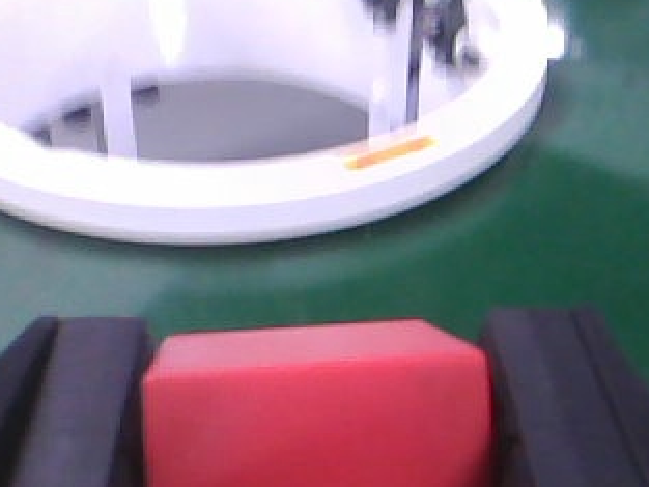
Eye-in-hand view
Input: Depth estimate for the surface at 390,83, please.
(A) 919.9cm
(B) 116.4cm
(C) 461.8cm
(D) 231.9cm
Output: B
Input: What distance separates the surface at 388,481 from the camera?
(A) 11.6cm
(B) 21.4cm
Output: A
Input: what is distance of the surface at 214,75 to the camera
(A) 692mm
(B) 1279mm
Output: B
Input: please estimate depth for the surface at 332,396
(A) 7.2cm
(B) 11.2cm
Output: B
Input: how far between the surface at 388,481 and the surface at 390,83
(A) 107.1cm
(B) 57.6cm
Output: A
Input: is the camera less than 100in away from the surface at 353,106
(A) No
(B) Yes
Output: B
